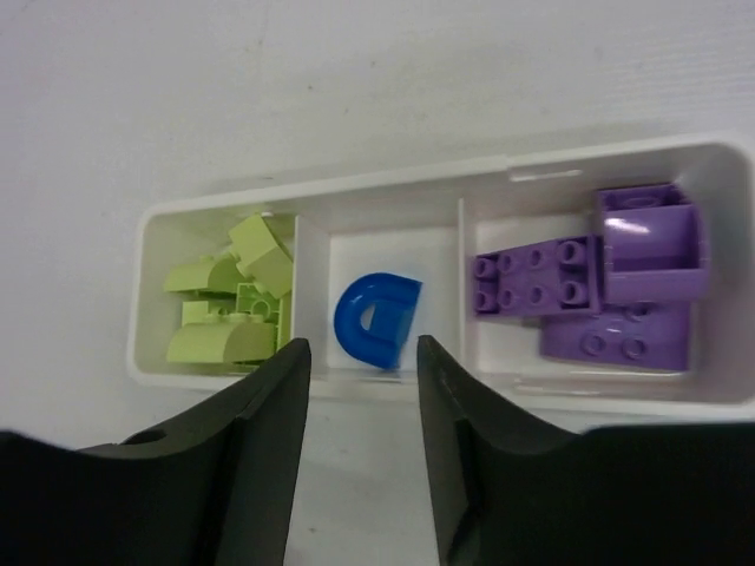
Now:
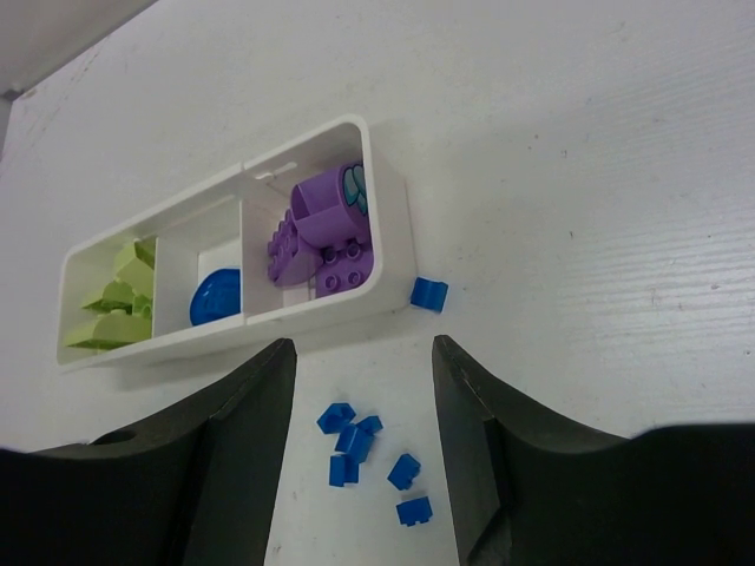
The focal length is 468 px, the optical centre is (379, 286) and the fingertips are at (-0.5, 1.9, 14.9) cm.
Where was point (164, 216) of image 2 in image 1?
[335, 197]
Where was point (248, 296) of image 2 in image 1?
[466, 337]
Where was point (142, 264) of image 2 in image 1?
[282, 255]
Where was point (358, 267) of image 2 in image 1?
[648, 335]
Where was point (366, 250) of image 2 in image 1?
[662, 313]
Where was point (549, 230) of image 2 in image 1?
out of view
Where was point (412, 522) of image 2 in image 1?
out of view
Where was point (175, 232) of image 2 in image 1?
[325, 213]
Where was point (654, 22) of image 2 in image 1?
out of view
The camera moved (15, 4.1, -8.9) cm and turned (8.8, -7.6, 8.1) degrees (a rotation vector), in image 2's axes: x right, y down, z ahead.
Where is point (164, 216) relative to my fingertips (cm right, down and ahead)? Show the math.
Match in image 1: (335, 197)
Lens distortion: small
Without the rotation = (335, 197) rotated by (-8.8, 7.6, -8.1) degrees = (391, 273)
Parallax in x = 391 - 164 = 227 px
Pixels from centre = 391 - 379 = 12 px
Depth = (focal length * move right - pixels from centre * move ahead) / parallax = (468 * 15 - 12 * (-8.9)) / 227 = (7020 - (-106.8)) / 227 = 7126.8 / 227 = 31.4 cm
Right of the camera: about -14.6 cm
Down from the camera: about -4.7 cm
Offset = (right, down, depth) - fingertips = (-14.6, -4.7, 31.4) - (-0.5, 1.9, 14.9) = (-14.1, -6.6, 16.5) cm
Between the fingers? no
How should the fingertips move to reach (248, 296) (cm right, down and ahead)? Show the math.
Match in image 1: (466, 337)
Lens distortion: small
Without the rotation = (466, 337) rotated by (-8.8, 7.6, -8.1) degrees = (548, 396)
Parallax in x = 548 - 248 = 300 px
Pixels from centre = 548 - 379 = 169 px
Depth = (focal length * move right - pixels from centre * move ahead) / parallax = (468 * 15 - 169 * (-8.9)) / 300 = (7020 - (-1504.1)) / 300 = 8524.1 / 300 = 28.4 cm
Right of the camera = (x - centre x) * depth / focal length = (248 - 379) * 28.4 / 468 = -7.9 cm
Down from the camera = (y - centre y) * depth / focal length = (296 - 286) * 28.4 / 468 = 0.6 cm
Offset = (right, down, depth) - fingertips = (-7.9, 0.6, 28.4) - (-0.5, 1.9, 14.9) = (-7.4, -1.3, 13.5) cm
Between the fingers? no
